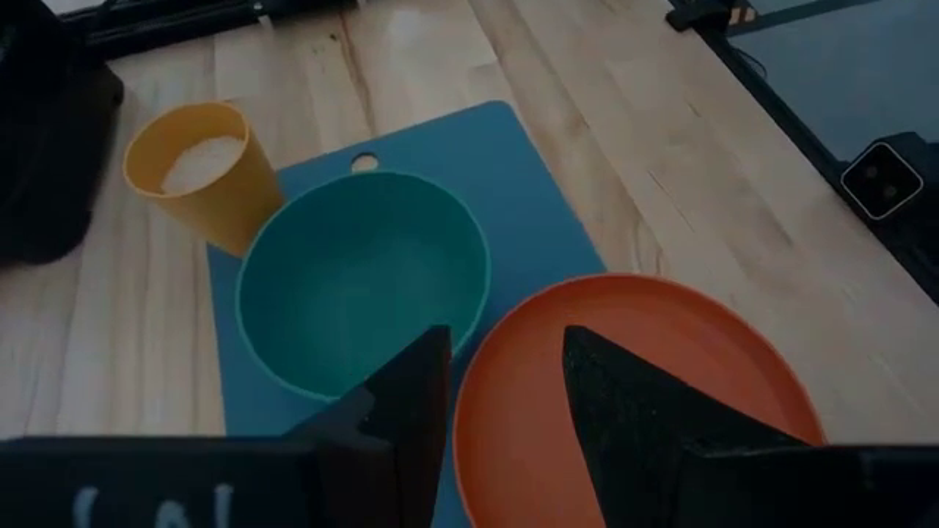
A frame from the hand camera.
Query: Which side should I shove the small orange cup at (226, 207) from, left or right, so it slides out of the frame across the more distant side edge?
Result: left
Query: If you pull the small orange cup at (226, 207) toward the centre of the photo, on which side of it are you, left or right?
Result: right
